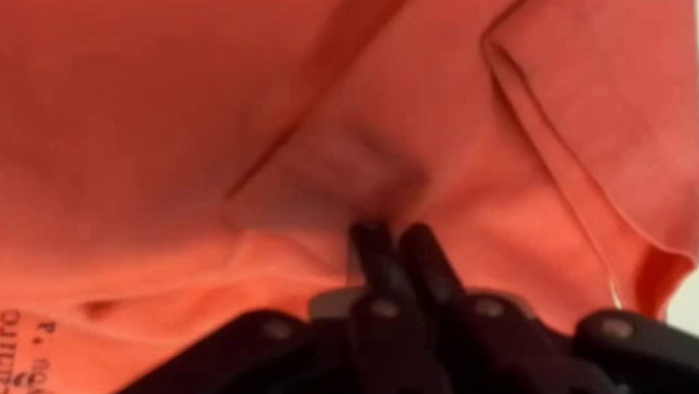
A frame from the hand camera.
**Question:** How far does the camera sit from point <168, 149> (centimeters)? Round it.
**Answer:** Point <168, 149> sits about 16 cm away.

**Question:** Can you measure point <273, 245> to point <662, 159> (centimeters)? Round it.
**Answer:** 9 cm

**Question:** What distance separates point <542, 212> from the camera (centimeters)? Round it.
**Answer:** Approximately 19 cm.

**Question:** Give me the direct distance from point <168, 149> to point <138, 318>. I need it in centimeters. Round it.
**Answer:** They're about 4 cm apart.

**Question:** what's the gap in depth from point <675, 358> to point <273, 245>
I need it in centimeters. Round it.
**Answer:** The gap is 5 cm.

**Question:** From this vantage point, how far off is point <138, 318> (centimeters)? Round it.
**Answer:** Roughly 17 cm from the viewpoint.

